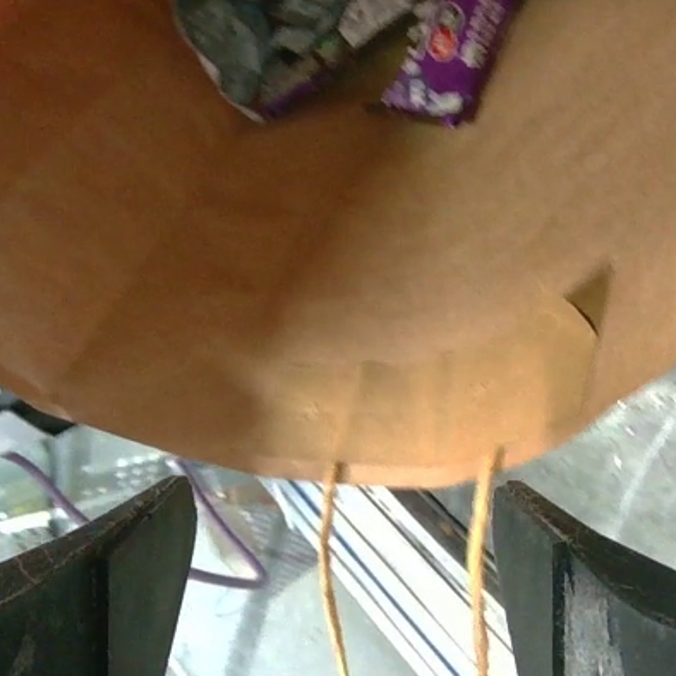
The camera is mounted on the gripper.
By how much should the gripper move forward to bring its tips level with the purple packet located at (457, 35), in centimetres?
Close to 19.8 centimetres.
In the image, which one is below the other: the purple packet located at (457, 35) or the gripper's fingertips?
In the image, the gripper's fingertips are below the purple packet located at (457, 35).
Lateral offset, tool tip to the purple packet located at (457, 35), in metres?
0.037 metres to the right to line up with the purple packet located at (457, 35).
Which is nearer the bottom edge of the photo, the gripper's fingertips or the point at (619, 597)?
The point at (619, 597) is closer to the bottom edge than the gripper's fingertips.
